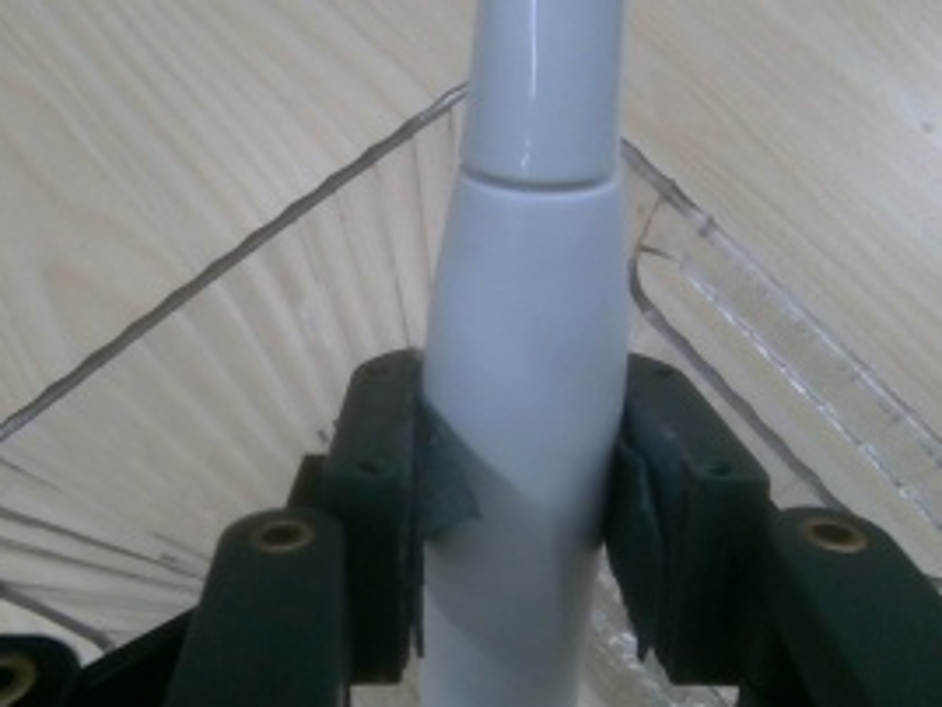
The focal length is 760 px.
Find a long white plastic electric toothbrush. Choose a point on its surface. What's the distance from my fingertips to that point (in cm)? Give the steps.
Where the fingertips would meet: at (500, 404), depth ≈ 11.2 cm
Long white plastic electric toothbrush: at (527, 341), depth ≈ 8.1 cm
Ahead = object depth - fingertip depth = 8.1 - 11.2 = -3.1 cm
Right of the fingertips ≈ 0.0 cm
Down from the fingertips ≈ -0.9 cm
Distance = √(ahead² + right² + down²) = √((-3.1)² + 0.0² + (-0.9)²) = 3.2 cm
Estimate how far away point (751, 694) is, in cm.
7.3
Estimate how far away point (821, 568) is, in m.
0.064
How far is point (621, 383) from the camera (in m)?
0.089
